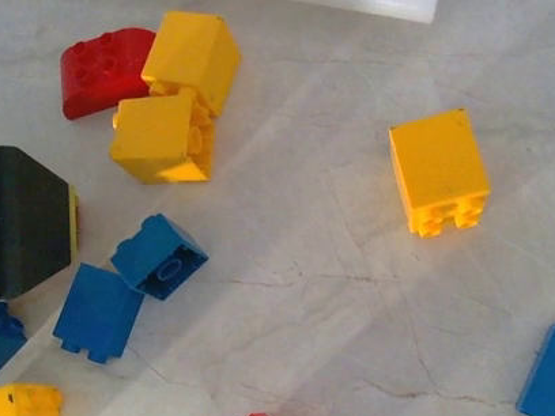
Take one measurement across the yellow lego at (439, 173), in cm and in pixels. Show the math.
Actual span ≈ 3.3 cm
Edges: (399, 184), (482, 163)
Apparent span = sqrt((482 - 399)^2 + (184 - 163)^2) = 86 px
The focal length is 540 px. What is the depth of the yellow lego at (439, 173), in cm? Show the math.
Depth = focal length * actual span / apparent span = 540 * 3.3 / 86 = 20.7 cm
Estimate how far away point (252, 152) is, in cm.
27.2
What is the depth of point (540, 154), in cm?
23.8
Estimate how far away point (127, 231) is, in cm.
27.9
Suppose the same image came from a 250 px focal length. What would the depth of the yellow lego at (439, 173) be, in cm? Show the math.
Depth = focal length * actual span / apparent span = 250 * 3.3 / 86 = 9.6 cm
